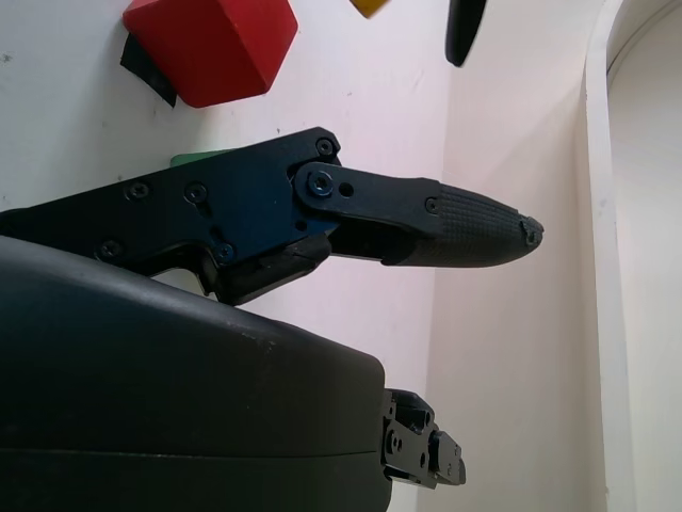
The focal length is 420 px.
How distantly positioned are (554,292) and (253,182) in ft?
2.00

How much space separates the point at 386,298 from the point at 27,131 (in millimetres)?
360

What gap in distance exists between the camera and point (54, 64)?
0.14 m

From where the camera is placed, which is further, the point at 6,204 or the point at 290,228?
the point at 6,204

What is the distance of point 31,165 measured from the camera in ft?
0.44

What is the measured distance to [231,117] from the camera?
224 mm

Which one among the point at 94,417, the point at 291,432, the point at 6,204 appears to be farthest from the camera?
the point at 6,204

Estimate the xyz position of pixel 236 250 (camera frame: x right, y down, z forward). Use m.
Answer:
(-0.023, -0.001, 0.084)

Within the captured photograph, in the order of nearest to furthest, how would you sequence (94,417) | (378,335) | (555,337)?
1. (94,417)
2. (378,335)
3. (555,337)

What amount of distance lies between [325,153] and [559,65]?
769 mm

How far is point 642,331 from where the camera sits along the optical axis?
0.61 meters

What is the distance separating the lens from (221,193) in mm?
84

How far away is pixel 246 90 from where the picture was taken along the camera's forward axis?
18.0 cm

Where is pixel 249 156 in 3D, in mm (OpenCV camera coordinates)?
(-21, -21, 88)

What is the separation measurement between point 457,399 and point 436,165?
355 mm

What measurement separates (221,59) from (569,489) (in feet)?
2.06

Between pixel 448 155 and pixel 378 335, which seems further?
pixel 448 155

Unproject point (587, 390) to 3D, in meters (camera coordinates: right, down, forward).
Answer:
(0.315, 0.177, 0.551)

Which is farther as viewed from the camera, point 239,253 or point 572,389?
point 572,389

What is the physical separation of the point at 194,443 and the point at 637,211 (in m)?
0.78

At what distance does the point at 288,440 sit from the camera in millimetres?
74

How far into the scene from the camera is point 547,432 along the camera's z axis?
55.8 centimetres

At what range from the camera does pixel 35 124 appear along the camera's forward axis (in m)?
0.13
